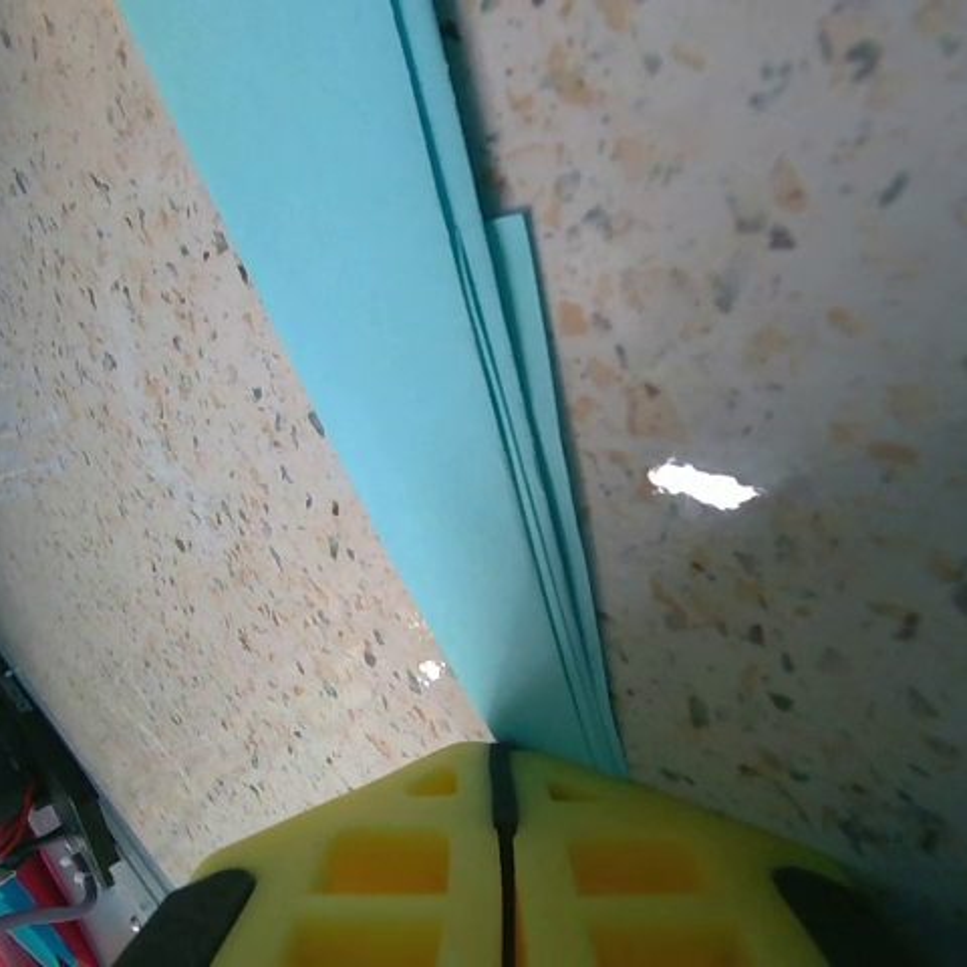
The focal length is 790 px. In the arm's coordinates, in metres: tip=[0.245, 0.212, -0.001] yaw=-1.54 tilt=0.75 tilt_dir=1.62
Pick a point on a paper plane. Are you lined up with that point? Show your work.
Paper plane: pixel (359, 303)
Going straight down, the gripper lands at: (520, 779)
Error right in the picture: about -0.020 m
Error up in the picture: about 0.054 m
Picture right, in the arm's axes = (cos(yaw), sin(yaw)) = (cos(-1.54), sin(-1.54)) = (0.031, -1.000)
Picture up, in the arm's axes = (-sin(yaw), cos(yaw)) = (1.000, 0.031)
Move = error right * picture right + error up * picture up = -0.020 * (0.031, -1.000) + 0.054 * (1.000, 0.031) = (0.053, 0.022) m
Target = tip + move = (0.245, 0.212) + (0.053, 0.022) = (0.298, 0.234) m
Length of the move = sqrt(0.053^2 + 0.022^2) = 0.057 m
Lined up (within 0.02 m)? 0.057 >= 0.02, so no
